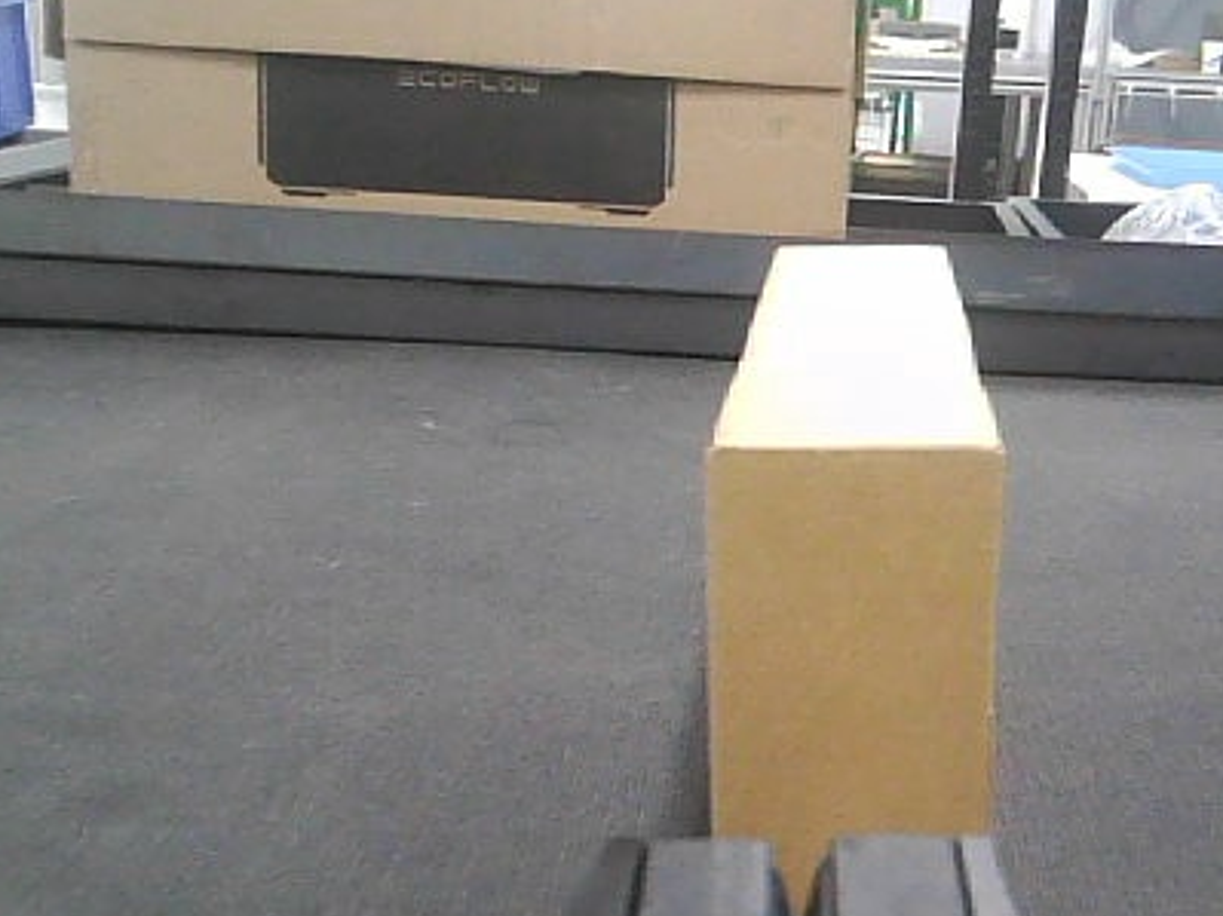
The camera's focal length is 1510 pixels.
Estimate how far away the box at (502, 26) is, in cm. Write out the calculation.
Real span ≈ 47.7 cm
Edge pixels: (69, 2), (855, 47)
Apparent span = √((855 − 69)² + (47 − 2)²) = 787 px
Distance = focal length × real span / apparent span = 1510 × 47.7 / 787 = 91.5 cm
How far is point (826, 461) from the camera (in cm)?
27.7
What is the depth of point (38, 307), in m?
0.94
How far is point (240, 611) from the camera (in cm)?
55.9
